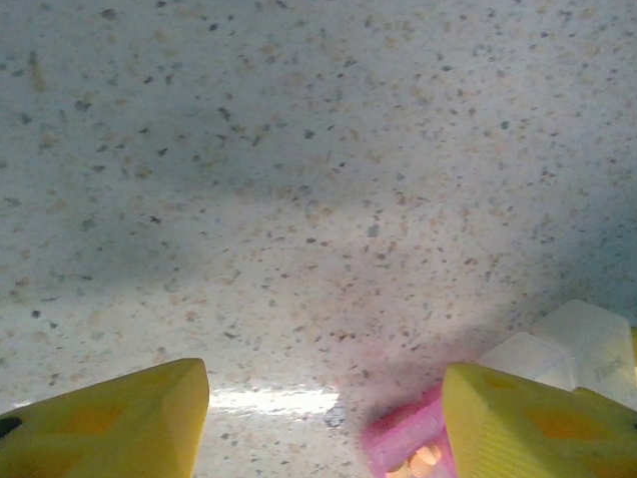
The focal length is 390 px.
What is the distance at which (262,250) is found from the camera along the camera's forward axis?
12.3 centimetres

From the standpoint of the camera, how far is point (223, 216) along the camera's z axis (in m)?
0.117

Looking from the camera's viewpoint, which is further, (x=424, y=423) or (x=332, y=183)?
(x=424, y=423)

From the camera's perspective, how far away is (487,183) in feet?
0.472

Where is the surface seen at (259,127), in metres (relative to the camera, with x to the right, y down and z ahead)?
(-0.017, -0.033, 0.114)

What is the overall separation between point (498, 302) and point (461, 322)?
0.061ft

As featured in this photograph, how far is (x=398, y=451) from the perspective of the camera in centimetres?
14.7

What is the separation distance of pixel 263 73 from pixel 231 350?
8.6 cm

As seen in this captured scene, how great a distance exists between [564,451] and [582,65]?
0.144 metres

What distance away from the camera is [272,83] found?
0.113 metres

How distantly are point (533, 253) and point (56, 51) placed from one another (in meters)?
0.173

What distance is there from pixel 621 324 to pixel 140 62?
0.639 feet

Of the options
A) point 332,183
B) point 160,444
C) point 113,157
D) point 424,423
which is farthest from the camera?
point 424,423

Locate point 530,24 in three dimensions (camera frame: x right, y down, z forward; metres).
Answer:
(0.074, -0.075, 0.135)

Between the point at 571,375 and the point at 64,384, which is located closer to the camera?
the point at 64,384

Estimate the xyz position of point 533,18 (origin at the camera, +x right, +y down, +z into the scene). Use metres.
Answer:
(0.075, -0.077, 0.134)

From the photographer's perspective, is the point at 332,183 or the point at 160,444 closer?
the point at 160,444

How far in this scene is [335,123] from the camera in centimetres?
12.1

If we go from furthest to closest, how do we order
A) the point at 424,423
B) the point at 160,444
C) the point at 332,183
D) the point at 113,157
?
the point at 424,423
the point at 332,183
the point at 113,157
the point at 160,444

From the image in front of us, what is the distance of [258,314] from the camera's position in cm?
12.7

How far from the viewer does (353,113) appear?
12.2cm

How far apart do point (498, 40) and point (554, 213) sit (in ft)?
0.236

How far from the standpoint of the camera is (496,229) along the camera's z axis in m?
0.150
